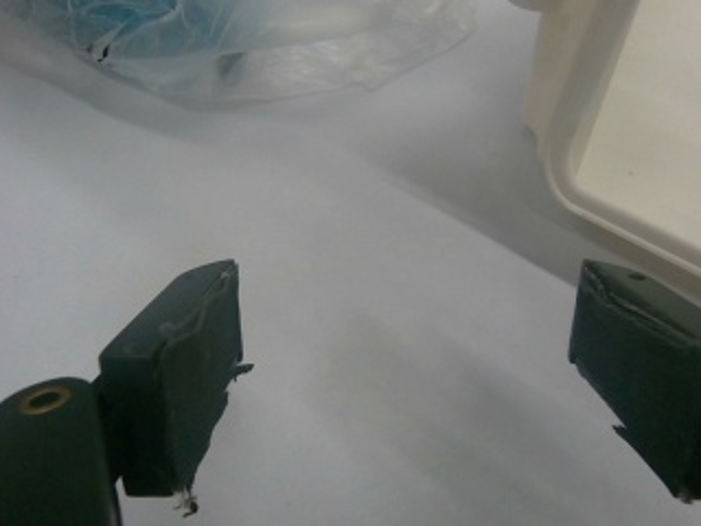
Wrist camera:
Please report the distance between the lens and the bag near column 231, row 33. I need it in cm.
18.3

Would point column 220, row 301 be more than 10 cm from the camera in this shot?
No

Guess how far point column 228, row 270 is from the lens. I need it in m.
0.094

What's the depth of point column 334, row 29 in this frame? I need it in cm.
19.6

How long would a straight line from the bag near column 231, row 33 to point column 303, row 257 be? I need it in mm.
98

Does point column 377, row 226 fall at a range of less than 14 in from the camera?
Yes

